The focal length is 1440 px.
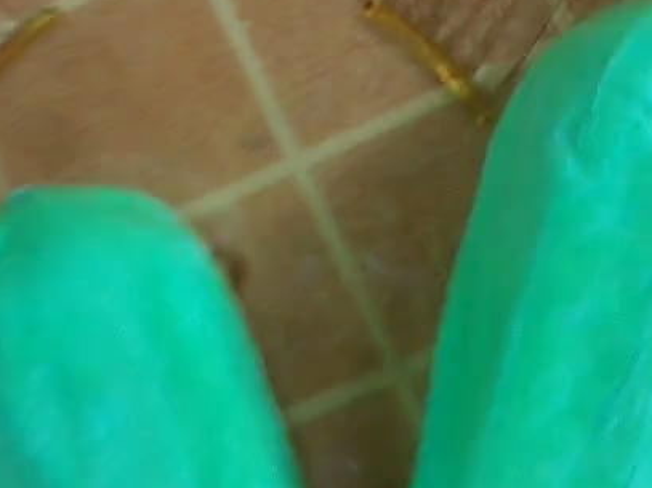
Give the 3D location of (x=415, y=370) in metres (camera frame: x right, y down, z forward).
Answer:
(0.015, 0.021, 0.238)

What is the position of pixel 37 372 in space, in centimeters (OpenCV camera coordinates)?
(-3.9, 1.7, 19.4)

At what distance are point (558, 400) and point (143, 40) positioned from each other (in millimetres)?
86

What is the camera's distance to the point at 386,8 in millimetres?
224

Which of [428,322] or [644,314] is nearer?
[644,314]

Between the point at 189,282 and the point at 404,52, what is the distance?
5.3 cm

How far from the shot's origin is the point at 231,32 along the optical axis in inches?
8.93

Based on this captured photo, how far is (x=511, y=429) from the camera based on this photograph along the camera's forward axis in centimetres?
19.7

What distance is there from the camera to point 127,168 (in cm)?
23.2

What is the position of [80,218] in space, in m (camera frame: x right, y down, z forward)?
(-0.035, -0.004, 0.202)

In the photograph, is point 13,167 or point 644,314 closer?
point 644,314

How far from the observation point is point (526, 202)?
0.199 meters

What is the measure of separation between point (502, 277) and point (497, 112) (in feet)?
0.118

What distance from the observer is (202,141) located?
0.758 ft

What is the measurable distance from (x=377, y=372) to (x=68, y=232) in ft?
0.206

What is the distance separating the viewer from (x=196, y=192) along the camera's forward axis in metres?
0.233

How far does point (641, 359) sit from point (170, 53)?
0.287ft

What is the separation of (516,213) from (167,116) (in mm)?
61

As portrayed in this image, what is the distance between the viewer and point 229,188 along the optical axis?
0.763ft

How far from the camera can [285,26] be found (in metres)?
0.226
